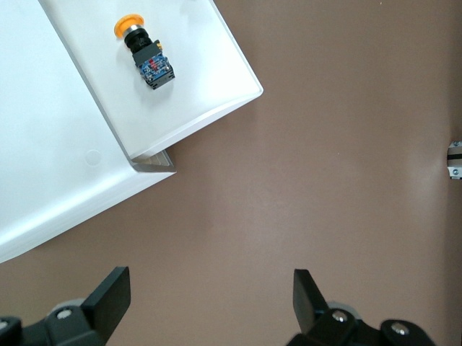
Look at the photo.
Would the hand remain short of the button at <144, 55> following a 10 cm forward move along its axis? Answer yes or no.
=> Yes.
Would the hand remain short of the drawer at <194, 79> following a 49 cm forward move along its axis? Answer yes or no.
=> No.
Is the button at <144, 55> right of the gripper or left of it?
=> Left.
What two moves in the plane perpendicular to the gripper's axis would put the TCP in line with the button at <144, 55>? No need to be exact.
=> Left by 9 cm; up by 18 cm.
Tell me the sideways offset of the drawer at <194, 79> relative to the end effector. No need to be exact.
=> Left by 4 cm.
